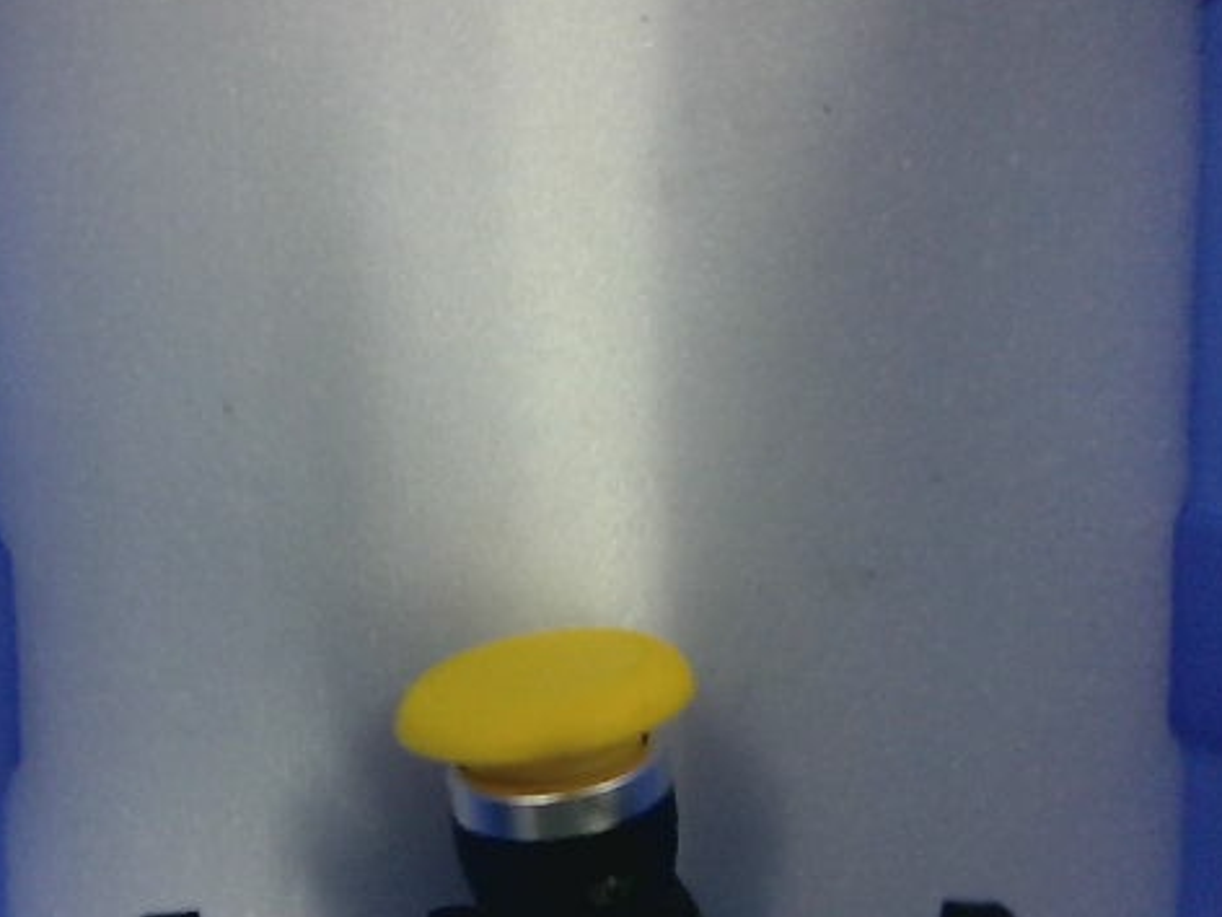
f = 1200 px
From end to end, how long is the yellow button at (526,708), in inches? My estimate is 1.6 inches.
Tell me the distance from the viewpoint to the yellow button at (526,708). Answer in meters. Somewhere near 0.161 meters.
